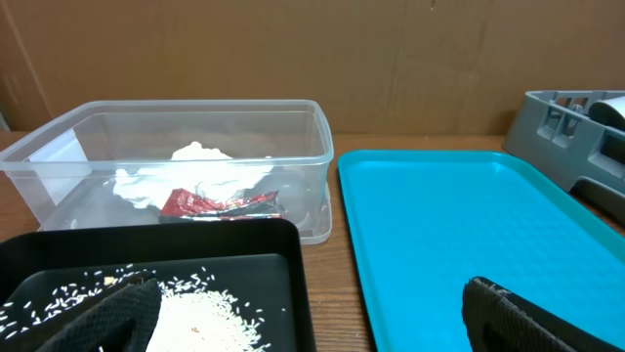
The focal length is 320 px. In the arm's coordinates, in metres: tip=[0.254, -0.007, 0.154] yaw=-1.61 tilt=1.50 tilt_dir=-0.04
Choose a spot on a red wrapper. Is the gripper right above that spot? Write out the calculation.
Red wrapper: at (211, 203)
Going straight down, the gripper lands: below the picture
Gap right in the picture ≈ -0.100 m
Gap up in the picture ≈ 0.201 m
Picture right, in the arm's axes = (cos(yaw), sin(yaw)) = (cos(-1.61), sin(-1.61)) = (-0.039, -0.999)
Picture up, in the arm's axes = (-sin(yaw), cos(yaw)) = (0.999, -0.039)
Move = gap right × picture right + gap up × picture up = -0.100 × (-0.039, -0.999) + 0.201 × (0.999, -0.039) = (0.205, 0.092) m
Goal = tip + move = (0.254, -0.007) + (0.205, 0.092) = (0.459, 0.085) m
Length of the move = √(0.205² + 0.092²) = 0.225 m
Lined up (within 0.02 m)? 0.225 ≥ 0.02, so no
